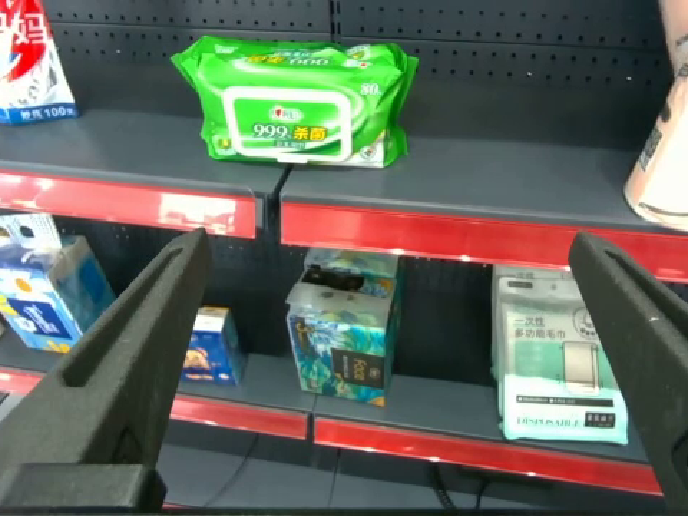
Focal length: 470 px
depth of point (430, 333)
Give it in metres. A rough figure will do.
Depth: 0.79 metres.
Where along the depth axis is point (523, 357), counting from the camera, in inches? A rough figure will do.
Somewhere near 26 inches.
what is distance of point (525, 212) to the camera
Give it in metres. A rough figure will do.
Maybe 0.41 metres.
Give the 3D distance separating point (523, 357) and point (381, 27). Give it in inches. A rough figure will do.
Around 19 inches, point to point.
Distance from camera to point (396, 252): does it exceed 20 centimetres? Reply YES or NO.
YES
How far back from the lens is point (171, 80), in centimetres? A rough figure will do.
Looks like 63 centimetres.
